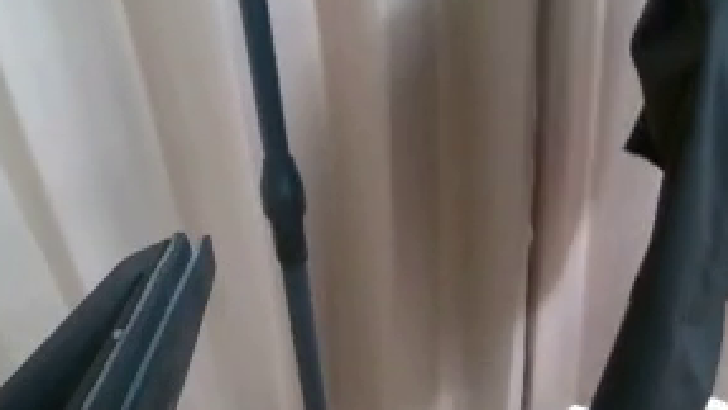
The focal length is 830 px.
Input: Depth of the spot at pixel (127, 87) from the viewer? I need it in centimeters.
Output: 105
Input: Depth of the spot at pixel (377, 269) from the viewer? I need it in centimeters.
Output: 118
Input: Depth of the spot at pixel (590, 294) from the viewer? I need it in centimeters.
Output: 130
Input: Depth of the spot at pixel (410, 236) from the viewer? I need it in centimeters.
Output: 117
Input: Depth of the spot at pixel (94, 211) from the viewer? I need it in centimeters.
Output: 111
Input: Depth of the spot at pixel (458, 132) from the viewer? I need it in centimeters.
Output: 110
